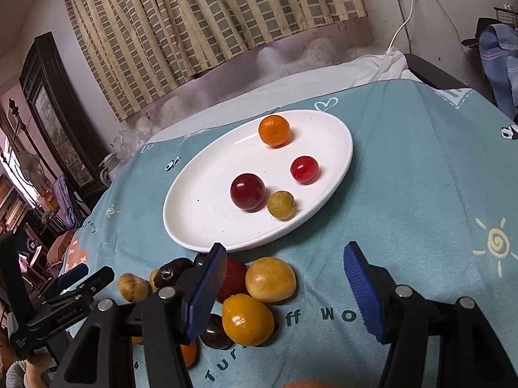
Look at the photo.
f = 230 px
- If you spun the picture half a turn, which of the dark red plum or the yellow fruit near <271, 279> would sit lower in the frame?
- the dark red plum
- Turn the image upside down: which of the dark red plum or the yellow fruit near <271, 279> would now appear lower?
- the dark red plum
